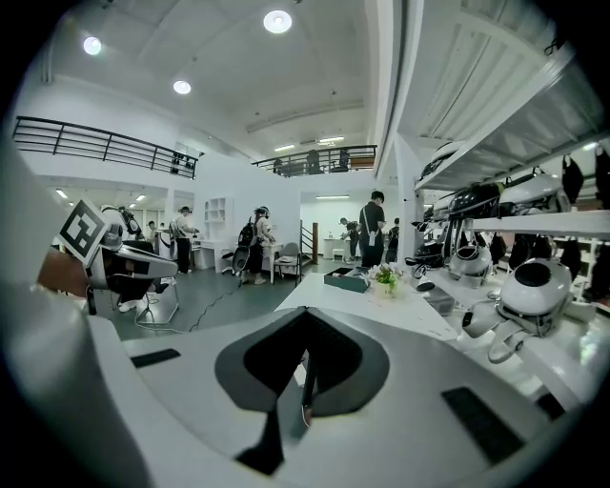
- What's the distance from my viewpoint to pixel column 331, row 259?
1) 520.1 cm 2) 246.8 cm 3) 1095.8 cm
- 1
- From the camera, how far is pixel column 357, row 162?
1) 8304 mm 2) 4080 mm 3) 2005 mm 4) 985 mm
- 2
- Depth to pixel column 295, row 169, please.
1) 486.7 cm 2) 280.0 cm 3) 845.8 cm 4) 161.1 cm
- 1
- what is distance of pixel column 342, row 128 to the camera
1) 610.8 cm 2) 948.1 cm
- 1
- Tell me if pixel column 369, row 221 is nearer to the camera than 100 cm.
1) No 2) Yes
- 1
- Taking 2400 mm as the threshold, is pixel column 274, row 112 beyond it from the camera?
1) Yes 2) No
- 1
